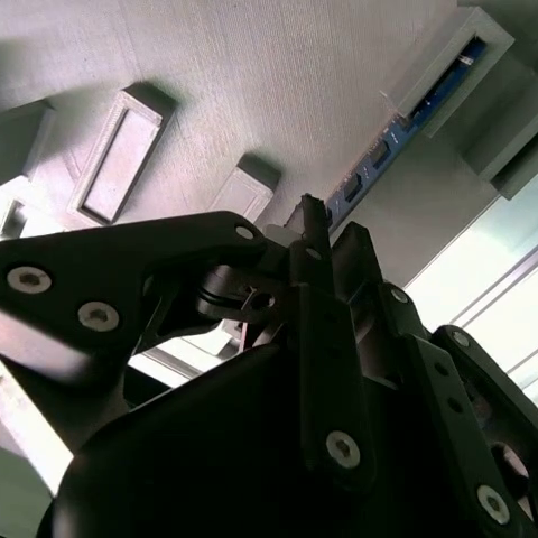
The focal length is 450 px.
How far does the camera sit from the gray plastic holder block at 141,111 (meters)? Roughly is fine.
About 0.15 meters.
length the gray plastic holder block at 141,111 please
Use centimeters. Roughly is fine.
About 6 centimeters.
